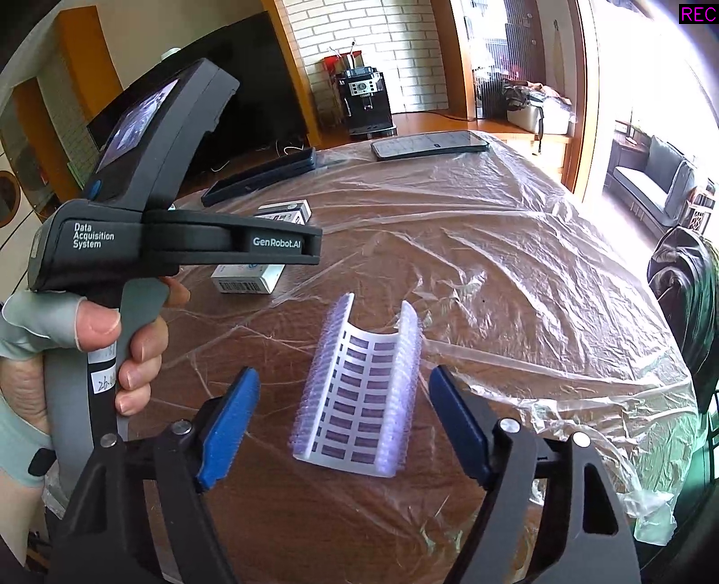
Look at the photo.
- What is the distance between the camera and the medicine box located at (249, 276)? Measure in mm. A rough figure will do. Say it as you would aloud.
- one hundred seventy-six millimetres
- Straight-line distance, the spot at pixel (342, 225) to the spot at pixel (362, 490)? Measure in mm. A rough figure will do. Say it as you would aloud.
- one hundred eighty-four millimetres
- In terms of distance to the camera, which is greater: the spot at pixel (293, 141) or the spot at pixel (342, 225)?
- the spot at pixel (293, 141)
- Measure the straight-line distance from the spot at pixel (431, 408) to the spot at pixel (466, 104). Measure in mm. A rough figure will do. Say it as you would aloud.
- one thousand six hundred one millimetres
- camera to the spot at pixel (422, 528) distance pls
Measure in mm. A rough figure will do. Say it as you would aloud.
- eighty-one millimetres
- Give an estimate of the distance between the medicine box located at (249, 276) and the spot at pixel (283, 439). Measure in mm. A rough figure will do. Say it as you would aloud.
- one hundred five millimetres
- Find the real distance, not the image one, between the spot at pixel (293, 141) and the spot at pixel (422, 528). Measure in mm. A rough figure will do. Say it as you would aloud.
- one thousand four hundred seventy-four millimetres
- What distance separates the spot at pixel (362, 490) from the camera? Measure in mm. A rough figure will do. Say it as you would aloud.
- ninety-seven millimetres
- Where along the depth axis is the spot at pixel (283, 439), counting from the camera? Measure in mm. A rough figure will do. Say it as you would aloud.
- one hundred nineteen millimetres
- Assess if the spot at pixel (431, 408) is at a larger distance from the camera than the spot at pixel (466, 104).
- nope
